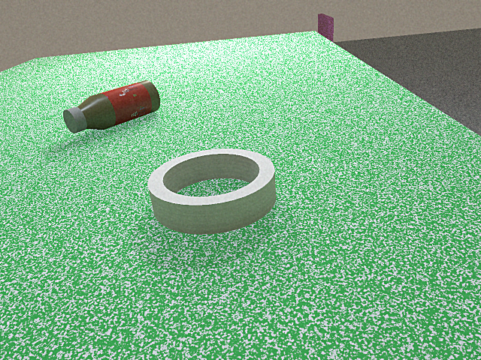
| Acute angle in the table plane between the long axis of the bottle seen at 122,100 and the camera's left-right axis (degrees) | 49 |
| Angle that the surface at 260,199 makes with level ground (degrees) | 90 |
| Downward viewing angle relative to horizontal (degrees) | 27 |
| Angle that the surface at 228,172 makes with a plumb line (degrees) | 0 |
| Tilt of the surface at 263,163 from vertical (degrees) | 89 |
